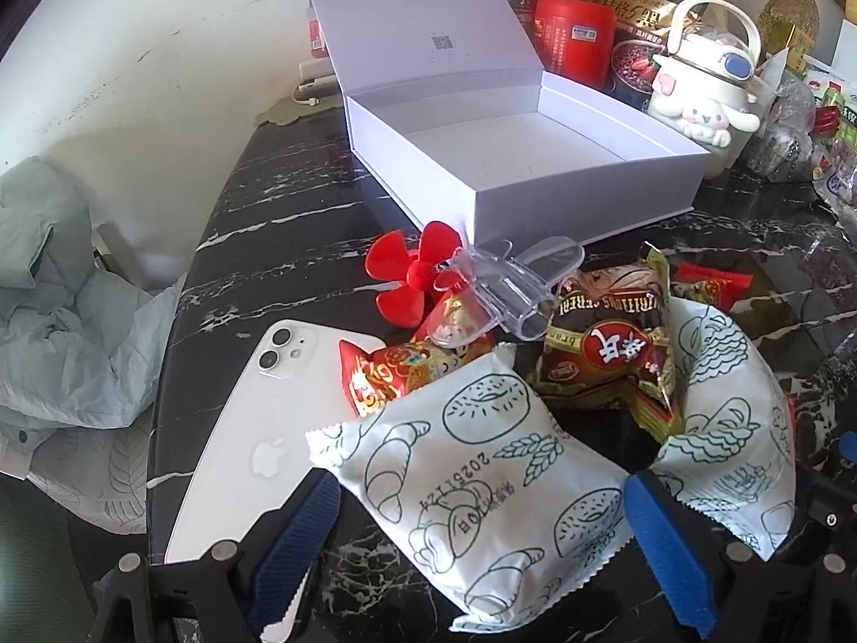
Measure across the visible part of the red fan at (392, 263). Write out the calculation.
Actual size ~ 3.6 cm
Edges: (367, 253), (436, 281)
Apparent size = sqrt((436 - 367)**2 + (281 - 253)**2) = 74 px
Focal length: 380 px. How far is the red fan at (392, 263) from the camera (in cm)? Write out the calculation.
Distance from the camera = focal length * actual size / apparent size = 380 * 3.6 / 74 = 18.5 cm
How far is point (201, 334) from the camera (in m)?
0.182
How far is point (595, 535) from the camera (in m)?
0.104
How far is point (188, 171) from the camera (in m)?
0.465
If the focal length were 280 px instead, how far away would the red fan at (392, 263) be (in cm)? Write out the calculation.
Distance from the camera = focal length * actual size / apparent size = 280 * 3.6 / 74 = 13.6 cm
